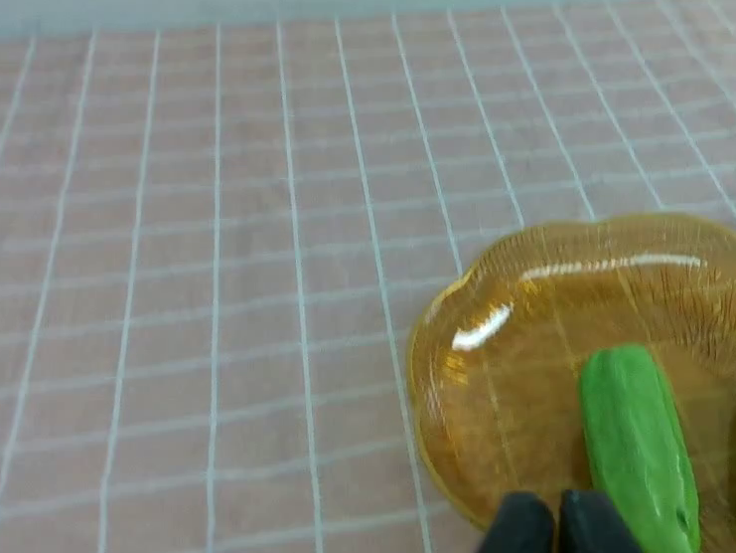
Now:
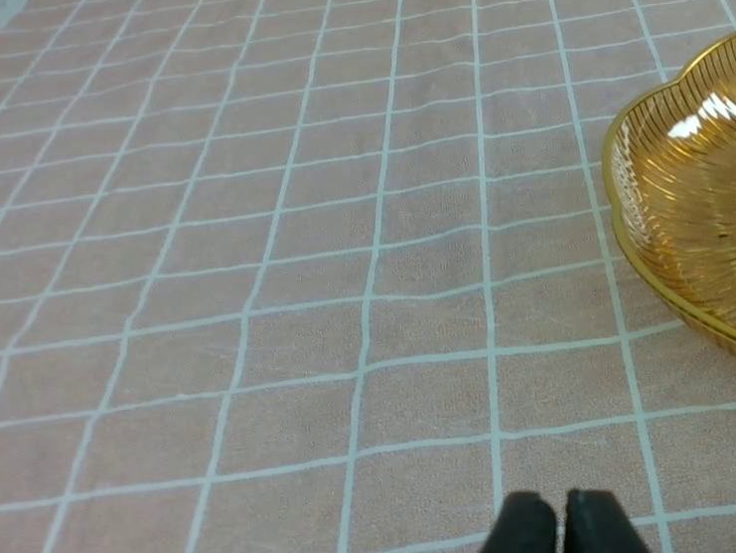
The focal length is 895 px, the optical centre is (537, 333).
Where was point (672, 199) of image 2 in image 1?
[458, 384]
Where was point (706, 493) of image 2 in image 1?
out of view
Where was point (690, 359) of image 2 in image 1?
[470, 532]
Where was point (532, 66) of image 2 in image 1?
[343, 220]
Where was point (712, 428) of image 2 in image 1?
out of view
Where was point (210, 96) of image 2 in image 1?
[37, 235]
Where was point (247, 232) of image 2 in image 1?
[93, 399]
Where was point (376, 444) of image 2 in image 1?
out of view
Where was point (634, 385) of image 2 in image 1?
out of view
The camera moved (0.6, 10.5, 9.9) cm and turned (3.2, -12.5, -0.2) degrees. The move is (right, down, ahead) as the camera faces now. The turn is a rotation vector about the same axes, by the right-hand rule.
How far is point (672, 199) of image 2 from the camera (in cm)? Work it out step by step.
In image 1: (458, 384)
Lens distortion: small
Without the rotation = (458, 384) rotated by (-3.2, 12.5, 0.2) degrees = (654, 435)
Disparity in y = 435 - 199 = 236 px
Pixels from centre = 435 - 333 = 102 px
Depth = (focal length * move down - pixels from centre * move ahead) / disparity = (895 * 10.5 - 102 * 9.9) / 236 = (9397.5 - 1009.8) / 236 = 8387.7 / 236 = 35.5 cm
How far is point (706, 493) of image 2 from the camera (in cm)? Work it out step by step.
In image 1: out of view, so can't triangulate
Depth by eye ≈ 26.2 cm
